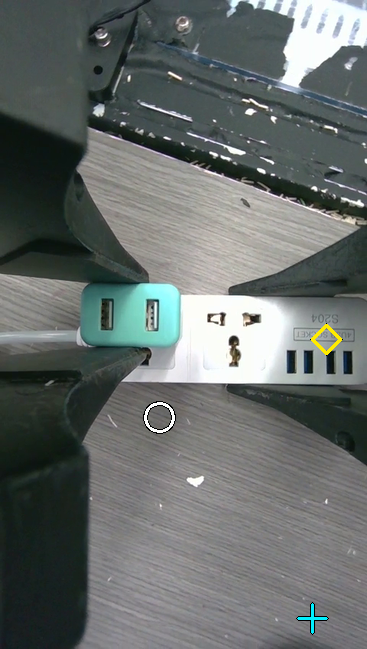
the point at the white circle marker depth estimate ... 8.3 inches.
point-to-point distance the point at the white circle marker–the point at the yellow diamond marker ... 4.4 inches.
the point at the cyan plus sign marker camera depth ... 7.9 inches.
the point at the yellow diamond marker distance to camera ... 7.1 inches.
